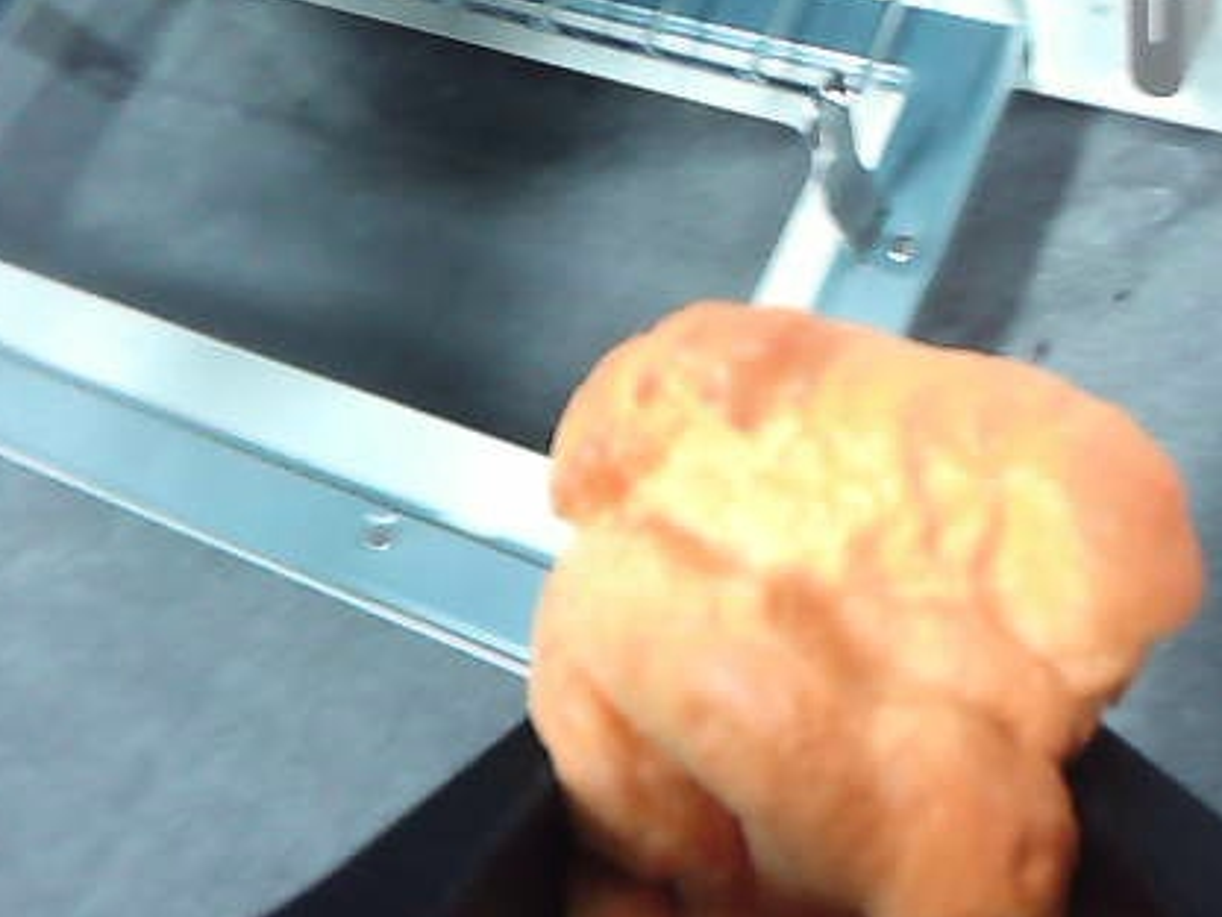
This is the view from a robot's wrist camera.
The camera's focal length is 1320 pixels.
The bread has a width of 43 mm.
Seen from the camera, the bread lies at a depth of 97 mm.
